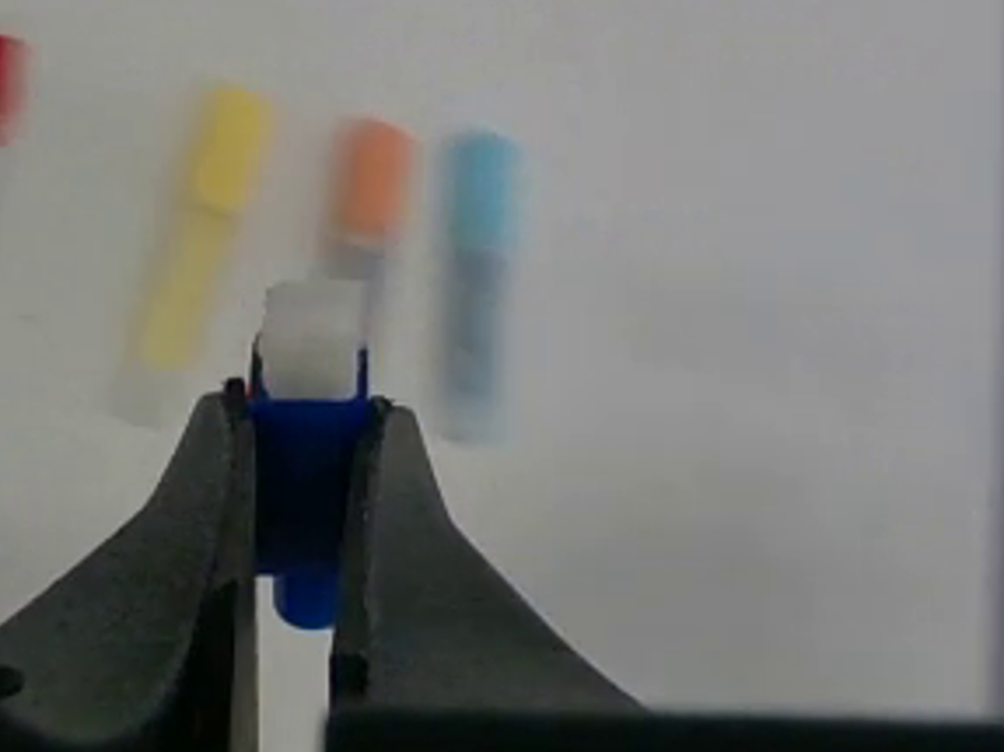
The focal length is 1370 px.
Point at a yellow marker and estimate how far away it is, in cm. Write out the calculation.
Position in the image: (239, 120)
Endpoints: (162, 368), (248, 91)
Span in pixels = √((248 - 162)² + (368 - 91)²) = 290 px
Actual span ≈ 10.0 cm
Distance from the camera = focal length × actual span / span in pixels = 1370 × 10.0 / 290 = 47.2 cm
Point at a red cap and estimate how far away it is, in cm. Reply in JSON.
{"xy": [1, 57], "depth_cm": 41.8}
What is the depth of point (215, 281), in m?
0.461
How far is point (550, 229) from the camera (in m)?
0.561
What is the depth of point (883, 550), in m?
0.697
